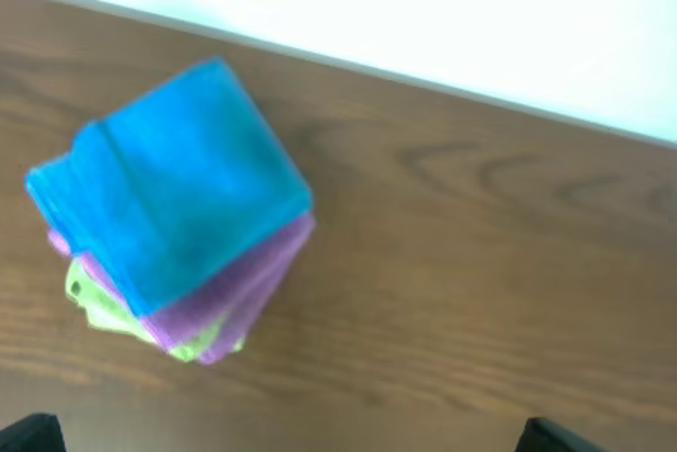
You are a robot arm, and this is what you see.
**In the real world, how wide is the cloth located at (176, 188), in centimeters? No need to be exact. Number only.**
15

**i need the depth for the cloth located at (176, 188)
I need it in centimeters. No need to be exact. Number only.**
32

